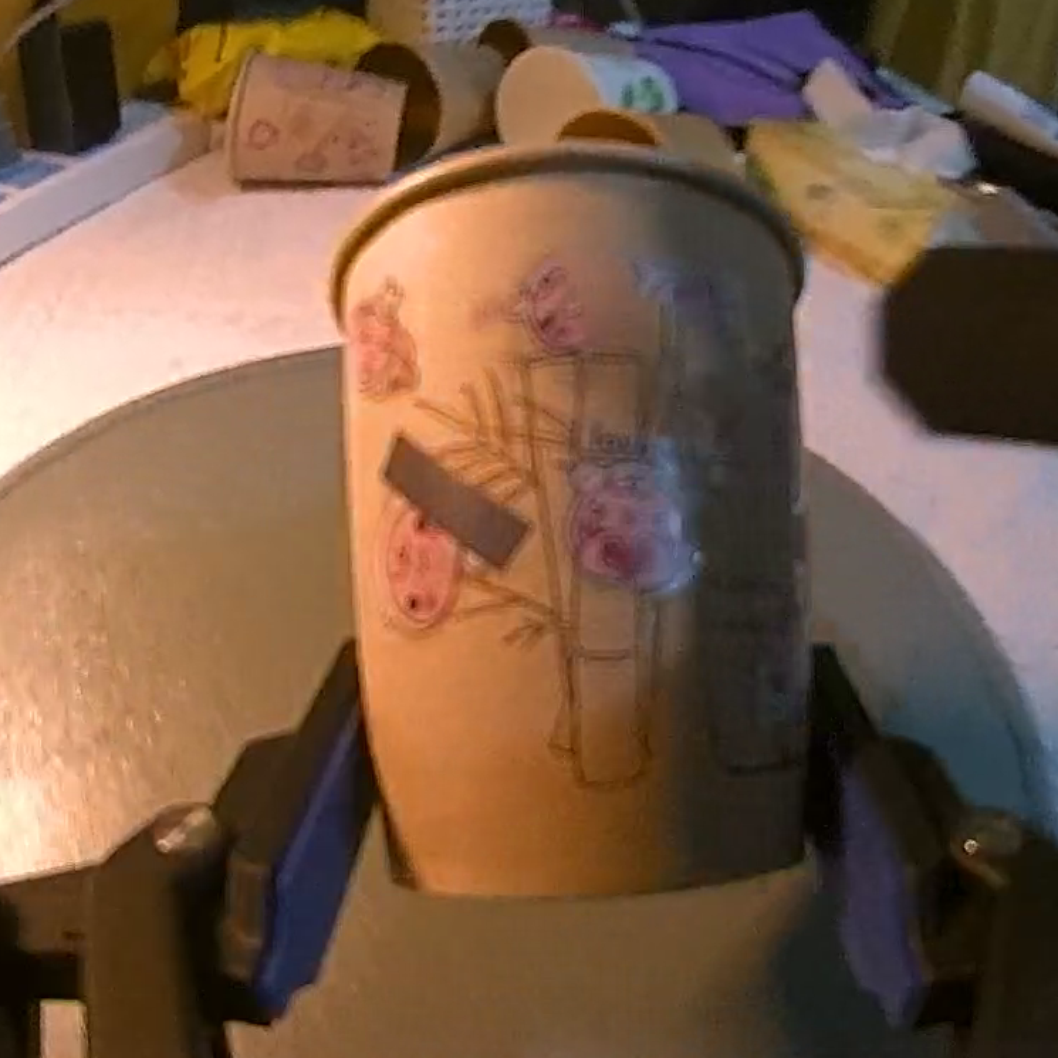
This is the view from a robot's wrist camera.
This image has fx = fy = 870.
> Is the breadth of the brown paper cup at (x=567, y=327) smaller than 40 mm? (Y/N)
N
